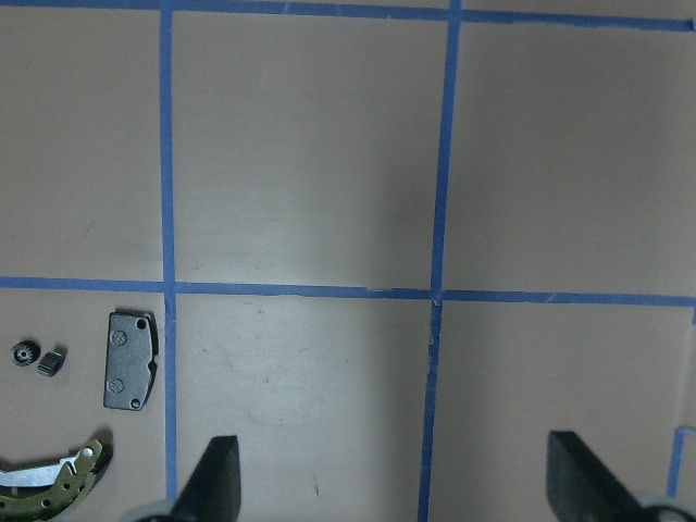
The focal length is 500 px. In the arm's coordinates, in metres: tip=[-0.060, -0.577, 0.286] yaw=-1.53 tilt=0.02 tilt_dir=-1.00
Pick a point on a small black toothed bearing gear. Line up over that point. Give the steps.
Small black toothed bearing gear: at (25, 352)
Where the gripper would land: (360, 294)
Error right in the image ≈ -0.299 m
Error up in the image ≈ -0.044 m
Image right, in the arm's axes = (cos(yaw), sin(yaw)) = (cos(-1.53), sin(-1.53)) = (0.041, -0.999)
Image up, in the arm's axes = (-sin(yaw), cos(yaw)) = (0.999, 0.041)
Move = error right × image right + error up × image up = -0.299 × (0.041, -0.999) + (-0.044) × (0.999, 0.041) = (-0.056, 0.297) m
New position = tip + move = (-0.060, -0.577) + (-0.056, 0.297) = (-0.116, -0.280) m
Length of the move = √((-0.056)² + 0.297²) = 0.302 m
Lined up before moving (within 0.02 m)? 0.302 ≥ 0.02, so no
